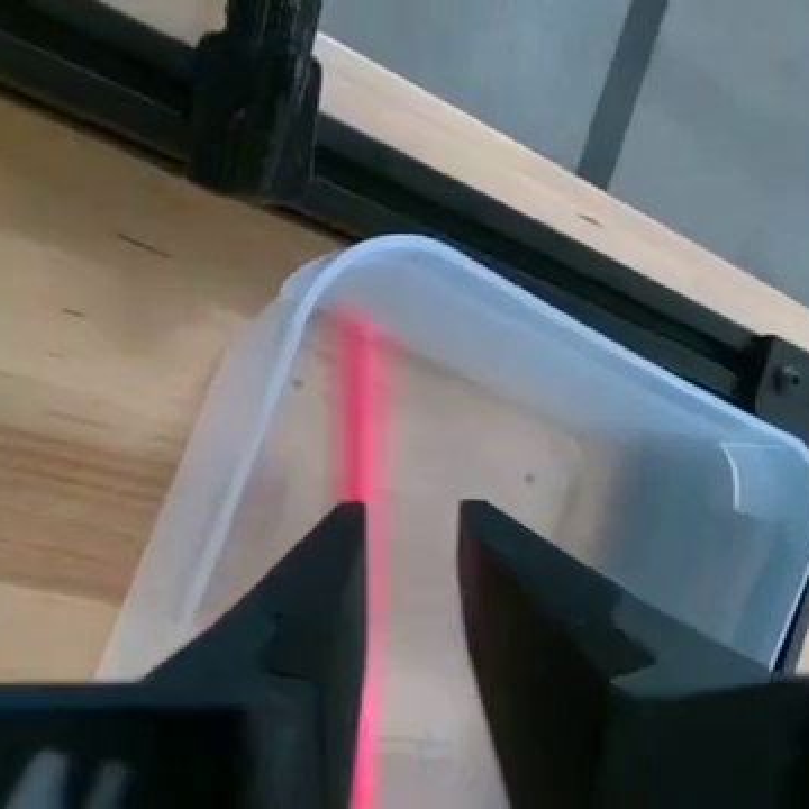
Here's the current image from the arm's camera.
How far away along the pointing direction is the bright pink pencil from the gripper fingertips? approximately 7.6 cm
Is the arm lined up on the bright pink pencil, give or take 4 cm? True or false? true
